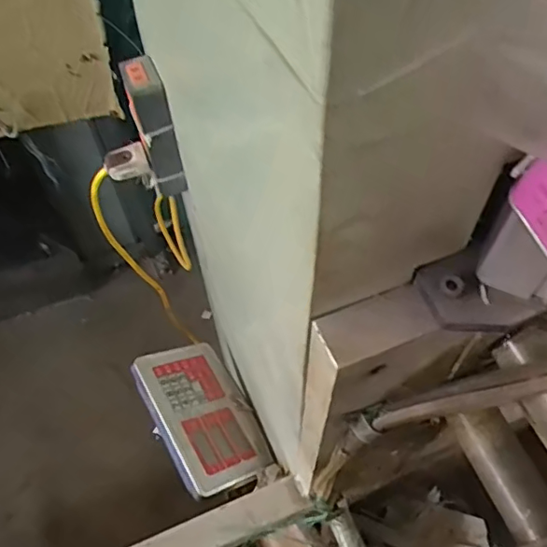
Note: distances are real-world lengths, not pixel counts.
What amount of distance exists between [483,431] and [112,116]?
0.99 metres

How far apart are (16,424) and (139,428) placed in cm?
44.9

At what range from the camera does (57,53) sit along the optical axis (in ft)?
3.67

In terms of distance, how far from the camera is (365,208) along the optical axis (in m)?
0.24

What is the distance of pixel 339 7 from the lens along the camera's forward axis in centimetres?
14.8

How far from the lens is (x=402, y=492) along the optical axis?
856mm

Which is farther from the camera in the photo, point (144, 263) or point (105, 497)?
point (144, 263)

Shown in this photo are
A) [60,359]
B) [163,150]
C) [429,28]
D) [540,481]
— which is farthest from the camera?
[60,359]

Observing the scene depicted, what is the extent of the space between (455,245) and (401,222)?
0.05 m

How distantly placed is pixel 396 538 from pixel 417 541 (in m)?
0.04

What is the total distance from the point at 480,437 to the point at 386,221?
0.28 meters

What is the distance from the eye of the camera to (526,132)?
0.19 m

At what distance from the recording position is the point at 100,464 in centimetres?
129.0

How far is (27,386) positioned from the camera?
1.52 meters

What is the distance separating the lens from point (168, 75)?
0.55 metres

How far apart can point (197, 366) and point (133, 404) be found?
503mm

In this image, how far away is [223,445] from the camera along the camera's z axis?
83.0 centimetres

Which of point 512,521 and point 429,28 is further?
point 512,521

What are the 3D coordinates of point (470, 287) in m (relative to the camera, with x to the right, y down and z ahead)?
(0.105, 0.007, 0.300)

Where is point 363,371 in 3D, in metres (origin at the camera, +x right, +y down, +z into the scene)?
(0.050, 0.055, 0.317)

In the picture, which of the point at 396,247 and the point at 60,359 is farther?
the point at 60,359

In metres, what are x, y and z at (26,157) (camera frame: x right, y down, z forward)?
(-0.552, -0.260, 1.268)

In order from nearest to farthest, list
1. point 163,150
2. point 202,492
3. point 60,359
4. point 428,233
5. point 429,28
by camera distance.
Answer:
1. point 429,28
2. point 428,233
3. point 163,150
4. point 202,492
5. point 60,359
